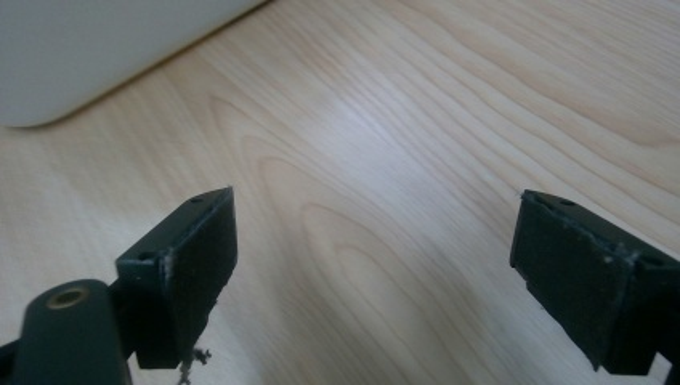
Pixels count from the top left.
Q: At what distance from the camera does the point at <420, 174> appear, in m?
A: 0.141m
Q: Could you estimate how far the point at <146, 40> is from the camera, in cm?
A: 16.7cm
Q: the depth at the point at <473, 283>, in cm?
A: 12.1cm
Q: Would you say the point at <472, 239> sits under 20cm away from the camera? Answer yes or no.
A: yes
